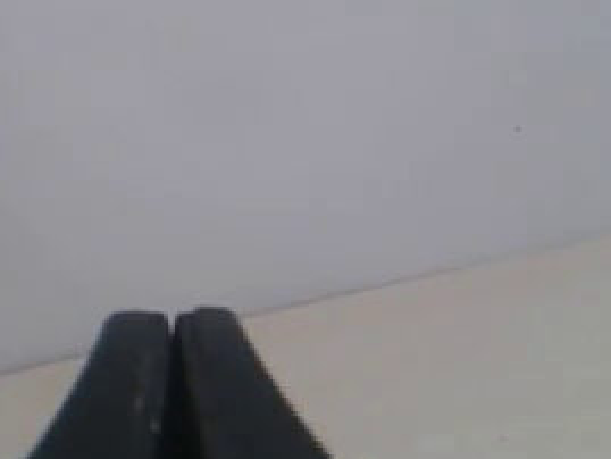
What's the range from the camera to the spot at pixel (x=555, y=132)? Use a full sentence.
The depth of the spot at pixel (x=555, y=132) is 626 mm.
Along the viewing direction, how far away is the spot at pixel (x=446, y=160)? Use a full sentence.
The estimated depth of the spot at pixel (x=446, y=160) from the camera is 626 mm.
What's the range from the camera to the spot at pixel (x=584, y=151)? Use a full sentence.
The distance from the camera to the spot at pixel (x=584, y=151) comes out to 634 mm.
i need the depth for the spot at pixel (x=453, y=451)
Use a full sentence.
The depth of the spot at pixel (x=453, y=451) is 538 mm.
